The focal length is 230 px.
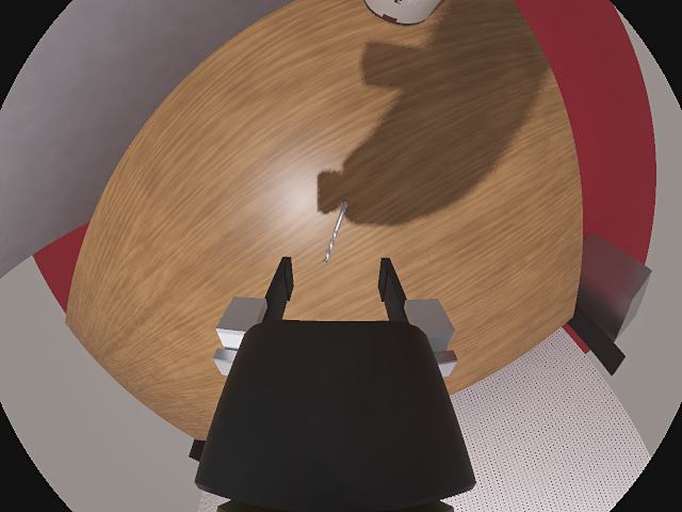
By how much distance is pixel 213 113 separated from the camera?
0.170m

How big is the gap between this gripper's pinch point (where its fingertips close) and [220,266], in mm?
174

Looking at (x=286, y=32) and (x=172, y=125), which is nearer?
(x=286, y=32)

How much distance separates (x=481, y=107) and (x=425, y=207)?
4.96 inches

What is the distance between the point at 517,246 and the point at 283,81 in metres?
0.322

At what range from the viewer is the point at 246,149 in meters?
0.189

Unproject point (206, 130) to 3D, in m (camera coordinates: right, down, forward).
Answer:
(-0.133, -0.123, 0.177)

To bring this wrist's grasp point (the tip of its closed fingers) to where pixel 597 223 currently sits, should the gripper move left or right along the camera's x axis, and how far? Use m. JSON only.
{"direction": "right", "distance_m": 2.413}

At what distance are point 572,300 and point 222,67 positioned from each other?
0.653m

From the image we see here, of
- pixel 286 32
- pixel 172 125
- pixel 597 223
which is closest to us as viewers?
pixel 286 32

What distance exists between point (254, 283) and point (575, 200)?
0.461 metres

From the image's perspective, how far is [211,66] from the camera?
0.482 ft

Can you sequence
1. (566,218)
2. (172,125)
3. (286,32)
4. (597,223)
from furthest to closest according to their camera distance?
(597,223) > (566,218) > (172,125) > (286,32)

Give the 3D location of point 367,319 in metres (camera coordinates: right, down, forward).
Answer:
(0.032, 0.078, 0.276)

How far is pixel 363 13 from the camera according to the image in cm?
13.0

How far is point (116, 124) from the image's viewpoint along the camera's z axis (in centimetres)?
32.4

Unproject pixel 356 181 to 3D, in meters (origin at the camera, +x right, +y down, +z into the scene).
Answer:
(0.014, -0.068, 0.205)

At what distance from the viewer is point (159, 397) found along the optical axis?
16.49 inches

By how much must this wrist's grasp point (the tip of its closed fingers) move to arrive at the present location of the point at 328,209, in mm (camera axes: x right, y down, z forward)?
(-9, -54, 84)

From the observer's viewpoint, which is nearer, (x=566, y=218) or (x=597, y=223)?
(x=566, y=218)

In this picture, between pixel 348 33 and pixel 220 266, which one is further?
pixel 220 266

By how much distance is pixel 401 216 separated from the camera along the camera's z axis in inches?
8.66

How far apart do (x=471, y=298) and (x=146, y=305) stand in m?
0.483

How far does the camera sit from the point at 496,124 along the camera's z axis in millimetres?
175

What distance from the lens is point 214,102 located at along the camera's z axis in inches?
6.50

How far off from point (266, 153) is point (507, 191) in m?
0.258
